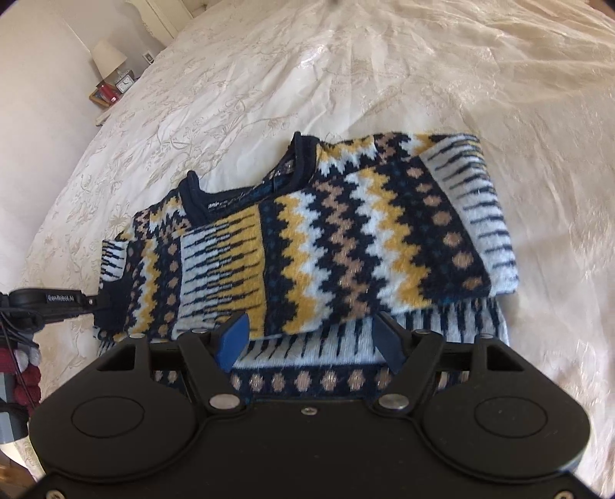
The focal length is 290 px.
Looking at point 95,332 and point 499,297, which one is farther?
point 95,332

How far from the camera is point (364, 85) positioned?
30.4 centimetres

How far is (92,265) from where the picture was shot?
35.1 cm

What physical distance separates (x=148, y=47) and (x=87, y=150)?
1.213 m

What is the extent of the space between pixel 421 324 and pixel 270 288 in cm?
11.0

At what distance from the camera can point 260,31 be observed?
0.614 meters

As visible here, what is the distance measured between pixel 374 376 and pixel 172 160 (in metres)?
0.397

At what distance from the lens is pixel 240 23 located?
0.746m

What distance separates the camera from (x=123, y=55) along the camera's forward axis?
121.1 cm

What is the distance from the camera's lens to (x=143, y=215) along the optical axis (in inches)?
13.31

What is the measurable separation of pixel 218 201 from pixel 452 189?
0.768 feet

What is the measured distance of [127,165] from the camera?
1.484 ft

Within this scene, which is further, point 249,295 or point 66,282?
point 66,282

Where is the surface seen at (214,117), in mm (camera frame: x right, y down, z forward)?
(-156, -221, 405)

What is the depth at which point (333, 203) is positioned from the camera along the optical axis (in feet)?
0.743

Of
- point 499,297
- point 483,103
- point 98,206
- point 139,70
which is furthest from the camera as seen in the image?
point 139,70

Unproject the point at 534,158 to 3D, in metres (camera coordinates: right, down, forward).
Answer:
(0.185, -0.080, 0.173)

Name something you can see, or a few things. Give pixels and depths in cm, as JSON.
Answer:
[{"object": "cuff", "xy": [113, 303], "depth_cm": 27.1}, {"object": "lamp", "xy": [112, 77], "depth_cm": 124.0}]
